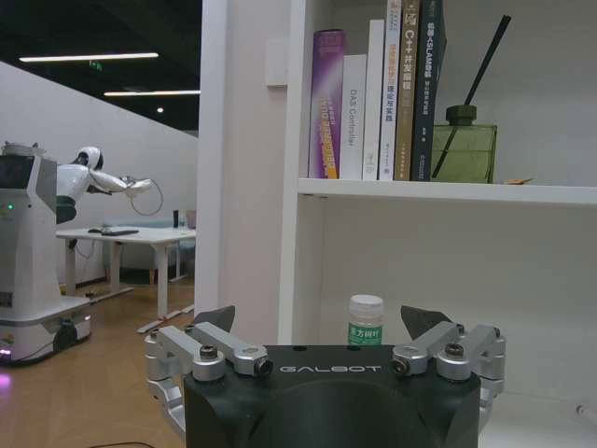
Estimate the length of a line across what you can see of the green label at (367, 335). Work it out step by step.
Actual size ≈ 3.9 cm
Endpoints: (348, 333), (381, 337)
Size in the image = √((381 − 348)² + (337 − 333)²) = 33 px
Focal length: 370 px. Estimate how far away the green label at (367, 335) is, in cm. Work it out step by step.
Distance = focal length × actual size ÷ size in the image = 370 × 3.9 ÷ 33 = 43.7 cm
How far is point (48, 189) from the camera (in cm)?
228.1
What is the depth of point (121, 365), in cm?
228.2
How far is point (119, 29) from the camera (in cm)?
578.8
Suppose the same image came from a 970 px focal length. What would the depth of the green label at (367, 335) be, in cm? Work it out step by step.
Distance = focal length × actual size ÷ size in the image = 970 × 3.9 ÷ 33 = 114.6 cm
